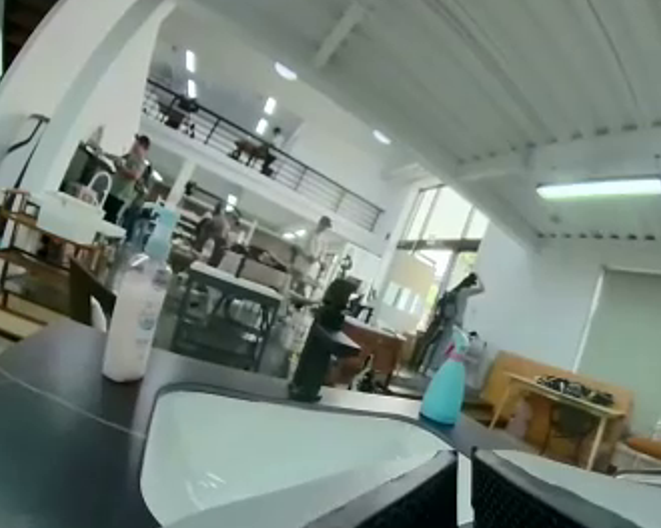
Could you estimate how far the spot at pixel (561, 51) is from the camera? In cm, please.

roughly 141.5 cm

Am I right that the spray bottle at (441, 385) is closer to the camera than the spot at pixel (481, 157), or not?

yes

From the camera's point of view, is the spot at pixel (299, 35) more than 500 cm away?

no

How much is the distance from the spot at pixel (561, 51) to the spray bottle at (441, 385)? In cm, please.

roughly 226.4 cm

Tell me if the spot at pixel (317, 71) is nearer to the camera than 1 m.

no

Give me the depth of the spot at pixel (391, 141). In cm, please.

roughly 322.7 cm

